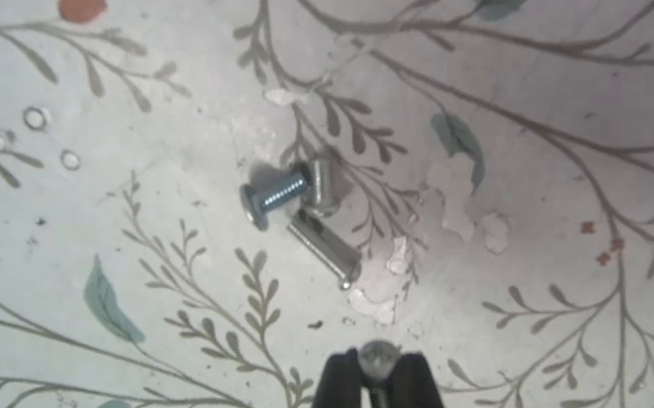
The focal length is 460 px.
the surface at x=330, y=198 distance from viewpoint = 4.6 inches
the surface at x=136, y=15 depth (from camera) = 4.1 inches
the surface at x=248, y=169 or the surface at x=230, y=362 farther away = the surface at x=230, y=362
